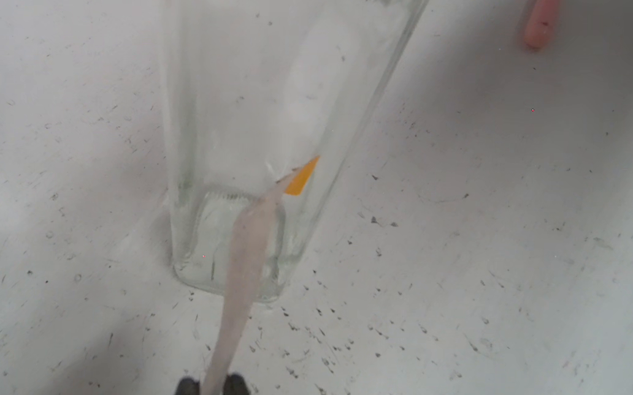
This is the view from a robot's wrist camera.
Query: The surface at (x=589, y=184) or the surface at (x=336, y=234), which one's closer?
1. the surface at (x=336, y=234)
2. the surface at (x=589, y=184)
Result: 1. the surface at (x=336, y=234)
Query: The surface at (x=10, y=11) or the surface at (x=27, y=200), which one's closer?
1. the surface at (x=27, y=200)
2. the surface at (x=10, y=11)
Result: 1. the surface at (x=27, y=200)
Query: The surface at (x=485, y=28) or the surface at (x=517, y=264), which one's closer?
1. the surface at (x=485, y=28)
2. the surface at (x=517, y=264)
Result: 2. the surface at (x=517, y=264)
